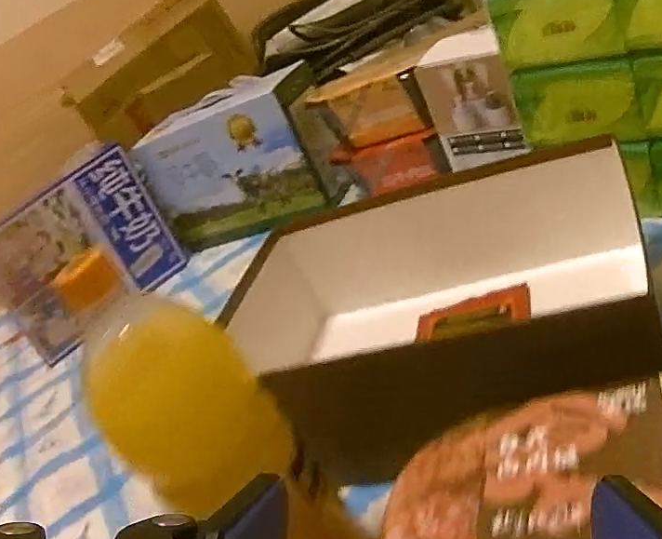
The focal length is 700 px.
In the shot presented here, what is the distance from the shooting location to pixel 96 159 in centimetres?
99.6

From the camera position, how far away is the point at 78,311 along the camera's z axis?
32.3 cm

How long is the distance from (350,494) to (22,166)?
1451 mm

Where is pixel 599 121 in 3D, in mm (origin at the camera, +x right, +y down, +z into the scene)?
(249, -144, 612)

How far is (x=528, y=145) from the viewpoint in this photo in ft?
2.233

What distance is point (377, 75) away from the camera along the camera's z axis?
0.851 m

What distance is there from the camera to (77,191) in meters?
0.986

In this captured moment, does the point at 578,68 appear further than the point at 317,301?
No

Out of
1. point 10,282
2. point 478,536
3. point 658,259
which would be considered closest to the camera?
point 478,536

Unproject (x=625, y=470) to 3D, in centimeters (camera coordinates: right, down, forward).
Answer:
(14.0, 9.7, 30.3)

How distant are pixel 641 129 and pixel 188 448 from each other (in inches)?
19.16

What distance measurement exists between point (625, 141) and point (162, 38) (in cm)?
123.1

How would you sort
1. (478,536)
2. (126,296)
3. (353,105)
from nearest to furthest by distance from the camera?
1. (478,536)
2. (126,296)
3. (353,105)

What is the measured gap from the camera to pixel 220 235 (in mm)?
1080

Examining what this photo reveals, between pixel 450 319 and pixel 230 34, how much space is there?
4.002 feet

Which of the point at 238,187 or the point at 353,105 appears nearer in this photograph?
the point at 353,105

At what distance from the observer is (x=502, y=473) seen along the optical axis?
33.8 cm

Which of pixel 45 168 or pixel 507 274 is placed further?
pixel 45 168

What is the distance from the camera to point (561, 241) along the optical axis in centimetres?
61.4

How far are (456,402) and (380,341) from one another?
0.232m

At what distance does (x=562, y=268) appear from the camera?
2.028ft

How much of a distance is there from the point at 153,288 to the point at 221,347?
753mm

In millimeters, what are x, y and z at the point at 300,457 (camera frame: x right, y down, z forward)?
(-18, 103, 375)
